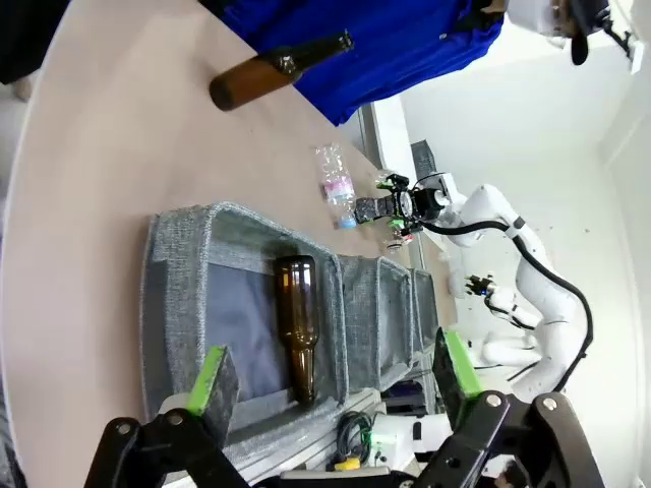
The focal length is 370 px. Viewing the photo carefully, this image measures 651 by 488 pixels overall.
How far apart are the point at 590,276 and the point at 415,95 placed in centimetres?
201.9

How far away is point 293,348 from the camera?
45.9cm

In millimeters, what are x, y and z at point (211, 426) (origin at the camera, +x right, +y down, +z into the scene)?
(-34, 53, 99)

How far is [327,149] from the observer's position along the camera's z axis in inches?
27.07

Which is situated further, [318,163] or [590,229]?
[590,229]

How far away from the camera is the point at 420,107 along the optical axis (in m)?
2.28

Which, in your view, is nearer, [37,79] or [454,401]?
[454,401]

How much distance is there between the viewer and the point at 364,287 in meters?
0.56

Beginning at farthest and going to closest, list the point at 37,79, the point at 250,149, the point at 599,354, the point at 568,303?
1. the point at 599,354
2. the point at 568,303
3. the point at 250,149
4. the point at 37,79

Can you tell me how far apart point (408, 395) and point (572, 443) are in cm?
213.1

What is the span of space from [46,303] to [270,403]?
0.29 metres

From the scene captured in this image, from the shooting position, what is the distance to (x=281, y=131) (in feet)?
1.97

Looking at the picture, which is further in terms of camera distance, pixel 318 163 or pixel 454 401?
pixel 318 163

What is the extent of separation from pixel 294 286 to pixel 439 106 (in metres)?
2.19

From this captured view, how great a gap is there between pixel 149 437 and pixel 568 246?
3.23m

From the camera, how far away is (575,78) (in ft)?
5.48

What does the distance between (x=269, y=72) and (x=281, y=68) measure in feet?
0.06

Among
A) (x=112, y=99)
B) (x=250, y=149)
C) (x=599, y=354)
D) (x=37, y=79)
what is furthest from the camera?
(x=599, y=354)

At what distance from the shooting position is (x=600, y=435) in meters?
2.26

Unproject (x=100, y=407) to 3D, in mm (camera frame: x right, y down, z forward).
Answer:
(-181, 126, 241)

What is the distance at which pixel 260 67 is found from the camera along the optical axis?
406 mm

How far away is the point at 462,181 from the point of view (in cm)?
305.1

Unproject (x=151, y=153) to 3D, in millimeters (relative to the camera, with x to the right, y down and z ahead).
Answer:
(-177, -99, 340)
